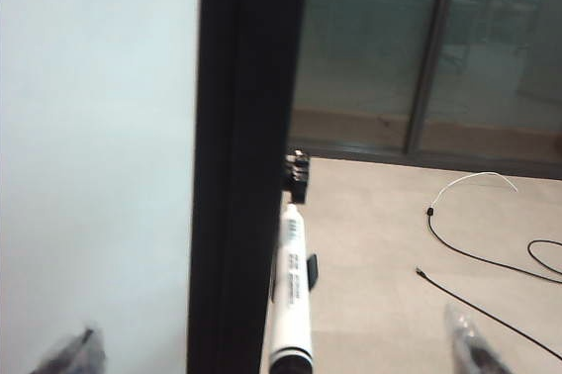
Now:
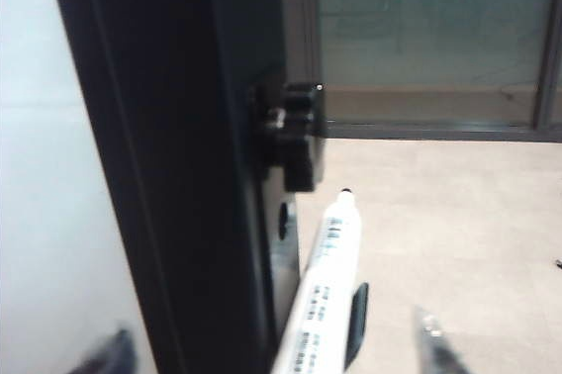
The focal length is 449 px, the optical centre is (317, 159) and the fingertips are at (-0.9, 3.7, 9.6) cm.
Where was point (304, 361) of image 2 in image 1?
[293, 285]
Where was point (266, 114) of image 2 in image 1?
[286, 165]
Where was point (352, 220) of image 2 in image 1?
[300, 221]
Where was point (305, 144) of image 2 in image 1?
[305, 184]
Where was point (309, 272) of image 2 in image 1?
[283, 247]
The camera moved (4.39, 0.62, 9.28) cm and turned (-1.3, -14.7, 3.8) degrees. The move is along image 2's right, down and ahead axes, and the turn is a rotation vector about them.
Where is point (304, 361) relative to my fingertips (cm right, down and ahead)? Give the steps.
In image 1: (293, 285)
Lens distortion: small
Without the rotation = (293, 285) rotated by (1.3, 14.7, -3.8) degrees = (418, 274)
Disparity in x = 418 − 304 = 114 px
Pixels from centre = 418 − 317 = 101 px
Depth = (focal length × move right − pixels from centre × move ahead) / disparity = (449 × 4.39 − 101 × 9.28) / 114 = (1971.11 − 937.28) / 114 = 1033.83 / 114 = 9.1 cm
Right of the camera = (x − centre x) × depth / focal length = (304 − 317) × 9.1 / 449 = -0.3 cm
Down from the camera = (y − centre y) × depth / focal length = (361 − 159) × 9.1 / 449 = 4.1 cm
Offset = (right, down, depth) − fingertips = (-0.3, 4.1, 9.1) − (-0.9, 3.7, 9.6) = (0.6, 0.4, -0.5) cm
Between the fingers? yes
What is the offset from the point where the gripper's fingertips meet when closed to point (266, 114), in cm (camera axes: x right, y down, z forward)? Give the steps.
In image 1: (286, 165)
Lens distortion: small
Without the rotation = (286, 165) rotated by (1.3, 14.7, -3.8) degrees = (402, 153)
Disparity in x = 402 − 266 = 136 px
Pixels from centre = 402 − 317 = 85 px
Depth = (focal length × move right − pixels from centre × move ahead) / disparity = (449 × 4.39 − 85 × 9.28) / 136 = (1971.11 − 788.8) / 136 = 1182.31 / 136 = 8.7 cm
Right of the camera = (x − centre x) × depth / focal length = (266 − 317) × 8.7 / 449 = -1.0 cm
Down from the camera = (y − centre y) × depth / focal length = (114 − 159) × 8.7 / 449 = -0.9 cm
Offset = (right, down, depth) − fingertips = (-1.0, -0.9, 8.7) − (-0.9, 3.7, 9.6) = (-0.1, -4.6, -0.9) cm
Between the fingers? no
